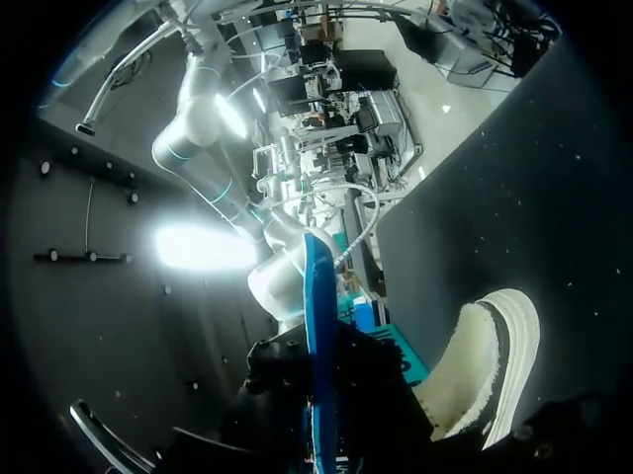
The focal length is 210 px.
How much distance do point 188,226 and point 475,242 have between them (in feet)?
10.552

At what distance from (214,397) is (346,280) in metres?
4.292

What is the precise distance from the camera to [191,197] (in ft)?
8.521

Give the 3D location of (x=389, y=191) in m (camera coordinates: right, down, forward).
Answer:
(0.791, -0.712, 2.562)

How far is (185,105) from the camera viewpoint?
0.324m

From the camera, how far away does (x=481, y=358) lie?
0.110m

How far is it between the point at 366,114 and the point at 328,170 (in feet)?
6.694

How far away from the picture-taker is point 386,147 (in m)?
1.956

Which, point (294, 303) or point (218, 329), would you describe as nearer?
point (294, 303)

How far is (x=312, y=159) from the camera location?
11.846 feet

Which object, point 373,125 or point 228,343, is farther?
point 228,343

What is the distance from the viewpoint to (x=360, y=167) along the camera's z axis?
114.91 inches

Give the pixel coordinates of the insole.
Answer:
[318,327]

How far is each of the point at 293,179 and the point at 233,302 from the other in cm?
291.0

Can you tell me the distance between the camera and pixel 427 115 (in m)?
1.203

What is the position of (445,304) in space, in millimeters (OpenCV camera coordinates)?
(176, 88, 269)

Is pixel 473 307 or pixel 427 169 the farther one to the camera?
pixel 427 169

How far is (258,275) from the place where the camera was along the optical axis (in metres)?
0.356
